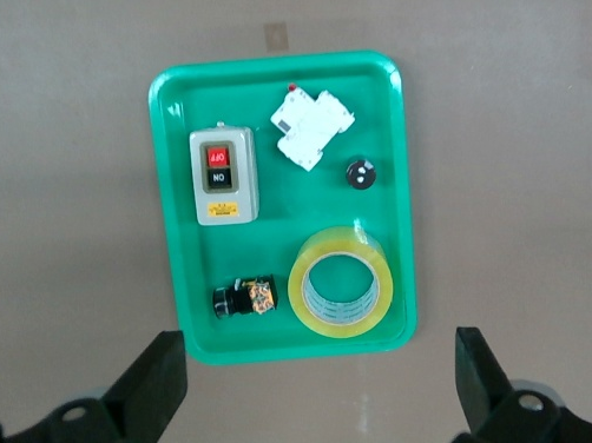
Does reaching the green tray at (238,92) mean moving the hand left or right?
left

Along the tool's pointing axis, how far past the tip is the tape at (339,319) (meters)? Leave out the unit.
0.318

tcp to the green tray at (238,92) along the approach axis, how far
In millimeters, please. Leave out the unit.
336

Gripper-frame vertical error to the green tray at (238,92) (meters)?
up by 0.111

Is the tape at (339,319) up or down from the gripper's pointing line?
down

